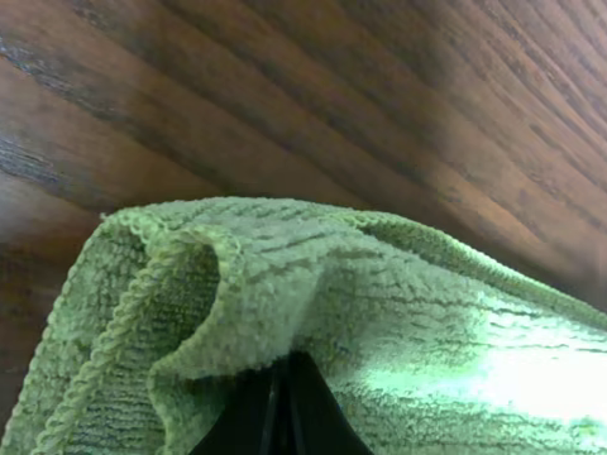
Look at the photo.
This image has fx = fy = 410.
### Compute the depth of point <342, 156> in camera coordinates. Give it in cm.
9.5 centimetres

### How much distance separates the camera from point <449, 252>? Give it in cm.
10.7 centimetres

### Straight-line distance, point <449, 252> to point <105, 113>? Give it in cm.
8.5 centimetres

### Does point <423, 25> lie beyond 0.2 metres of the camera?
Nope

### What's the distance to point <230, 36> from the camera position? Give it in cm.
7.7 centimetres

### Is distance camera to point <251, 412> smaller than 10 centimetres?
Yep

